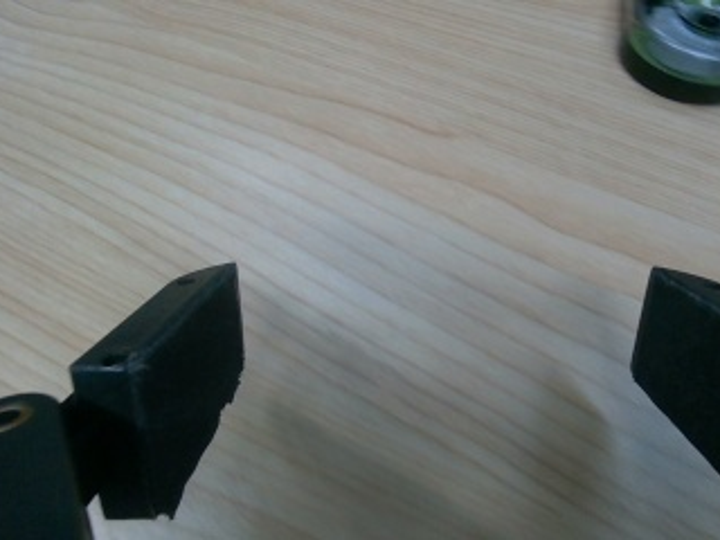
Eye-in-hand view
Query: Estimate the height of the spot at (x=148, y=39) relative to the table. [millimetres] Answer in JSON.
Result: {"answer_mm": 0}
